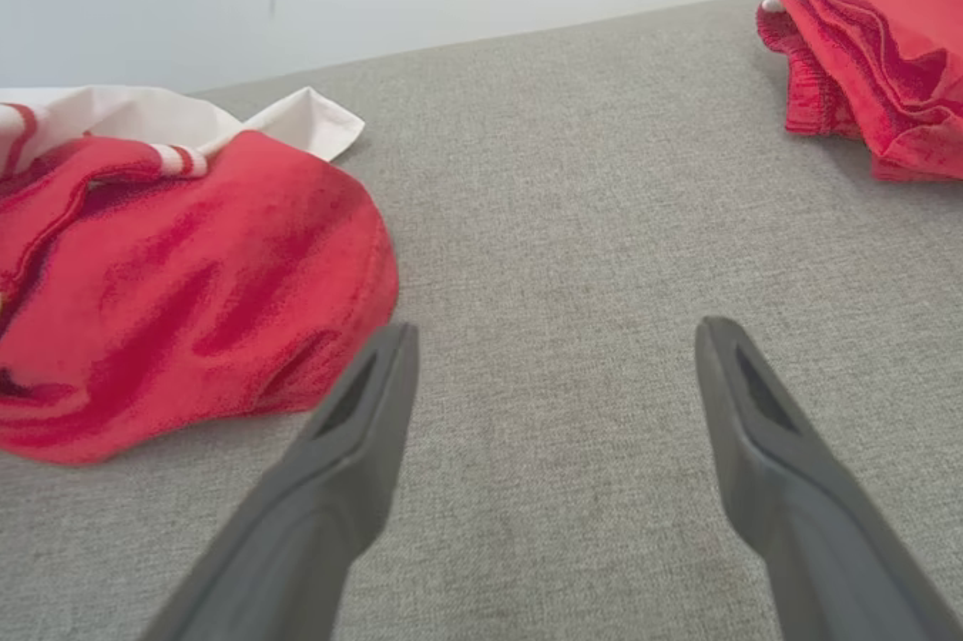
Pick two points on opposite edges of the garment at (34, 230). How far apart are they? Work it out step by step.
Real span ≈ 10.8 cm
Edge pixels: (34, 90), (34, 459)
Apparent span = 459 − 90 = 369 px
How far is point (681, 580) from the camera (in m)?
0.163
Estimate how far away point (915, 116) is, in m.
0.228
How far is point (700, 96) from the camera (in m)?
0.320
